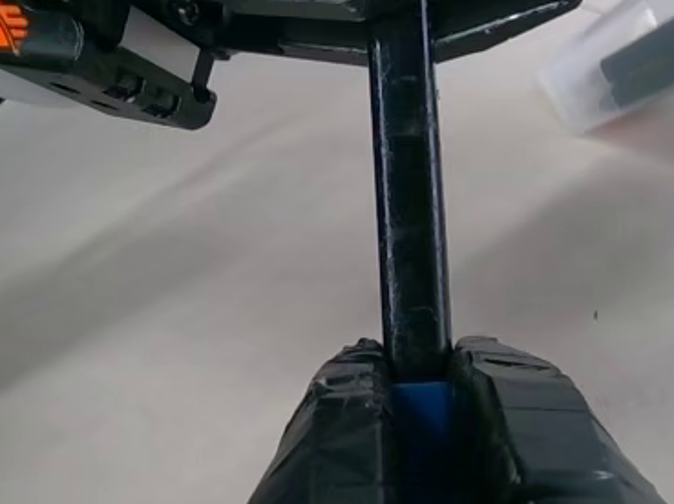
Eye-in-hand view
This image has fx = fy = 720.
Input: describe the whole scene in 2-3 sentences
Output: Two black-wrapped gripper fingers at the bottom of the frame are on either side of a long, shiny dark bar with a blue section at the end. Black hardware crosses the top, with an orange hand-like marking at the upper left. The background is a pale surface with soft shadows, and a translucent container with something dark in it sits at the upper right.
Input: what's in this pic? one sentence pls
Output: A gripper with black-wrapped fingers closed around a dark bar with a blue part at its lower end, over a pale surface.
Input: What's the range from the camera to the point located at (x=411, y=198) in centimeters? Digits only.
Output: 9.0
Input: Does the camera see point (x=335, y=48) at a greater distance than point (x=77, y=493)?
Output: no
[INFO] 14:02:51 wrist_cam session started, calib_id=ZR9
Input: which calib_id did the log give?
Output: The calib_id is ZR9.
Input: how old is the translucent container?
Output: can't tell from a photo
